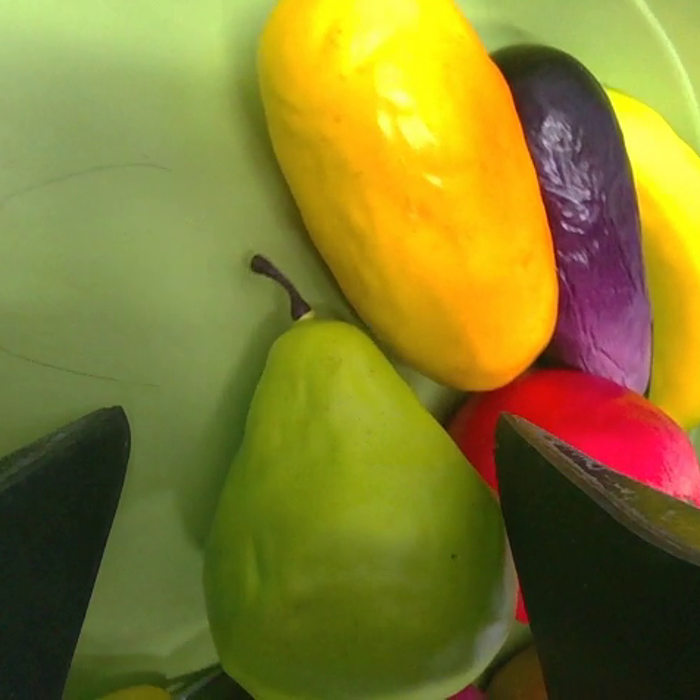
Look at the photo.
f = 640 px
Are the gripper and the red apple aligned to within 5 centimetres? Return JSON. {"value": false}
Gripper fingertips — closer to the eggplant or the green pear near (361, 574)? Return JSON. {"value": "green pear"}
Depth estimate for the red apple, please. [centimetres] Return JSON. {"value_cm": 16.9}
